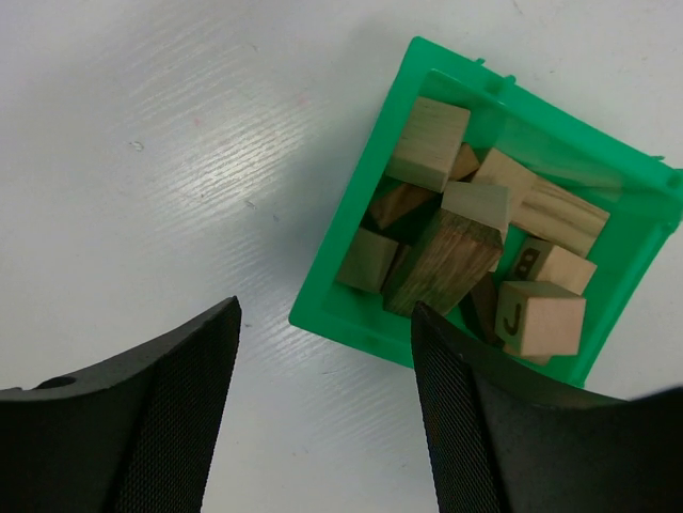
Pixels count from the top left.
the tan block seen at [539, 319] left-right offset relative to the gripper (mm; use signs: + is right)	100
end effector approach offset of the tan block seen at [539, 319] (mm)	24
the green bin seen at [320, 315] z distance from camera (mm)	170
